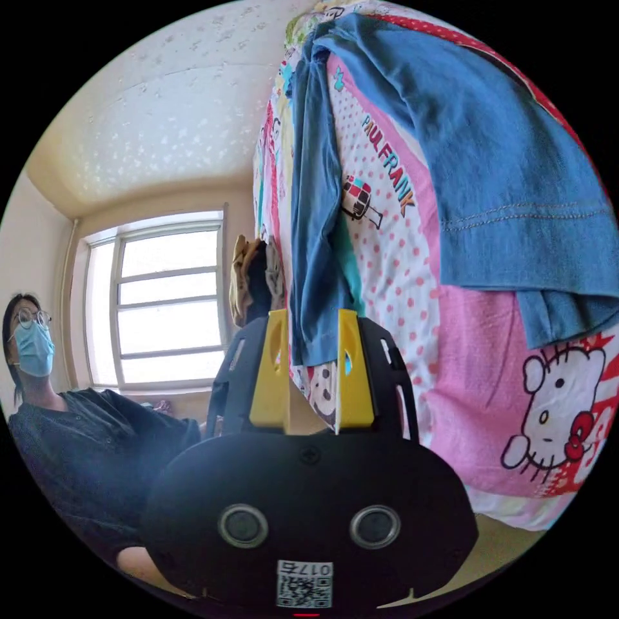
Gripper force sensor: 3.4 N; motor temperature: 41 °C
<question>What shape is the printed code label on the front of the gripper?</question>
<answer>The code label is roughly square.</answer>
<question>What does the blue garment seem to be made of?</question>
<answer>It seems to be made of a denim-like fabric.</answer>
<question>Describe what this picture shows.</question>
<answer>A black and yellow gripper holds a blue garment in front of a colourful cartoon-print cloth, while a person in a face mask sits to the left near a bright window.</answer>
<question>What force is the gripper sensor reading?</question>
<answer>3.4 N</answer>
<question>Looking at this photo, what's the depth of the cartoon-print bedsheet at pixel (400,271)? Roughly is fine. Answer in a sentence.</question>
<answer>It's roughly 7 inches from the lens.</answer>
